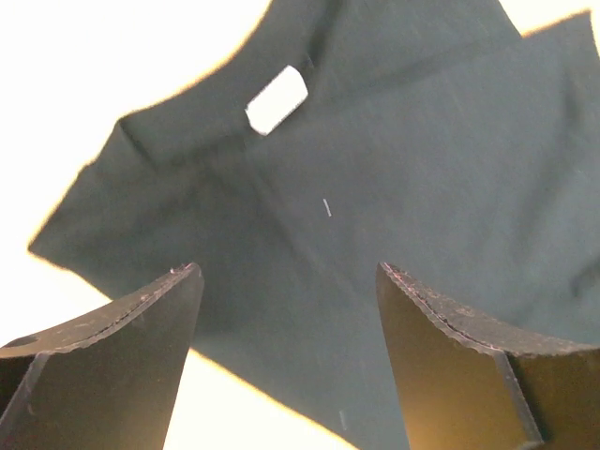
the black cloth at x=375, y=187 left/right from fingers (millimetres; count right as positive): 48
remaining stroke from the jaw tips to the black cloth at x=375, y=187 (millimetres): 71
